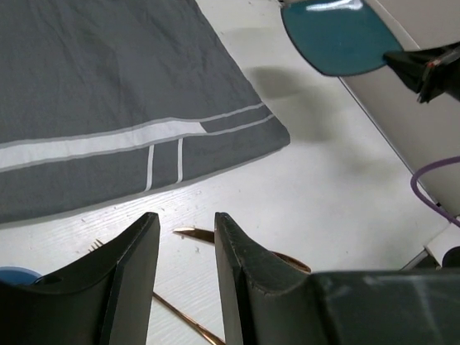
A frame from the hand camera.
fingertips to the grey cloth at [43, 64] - 17.5 inches
